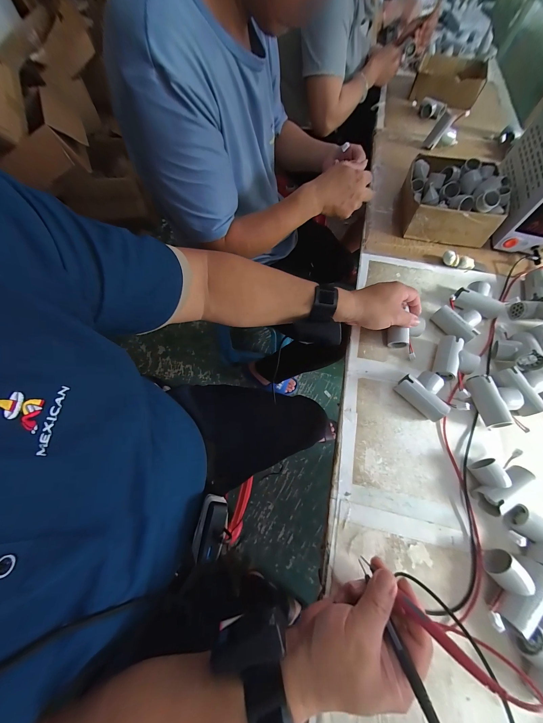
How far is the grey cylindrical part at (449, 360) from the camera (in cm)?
40.3
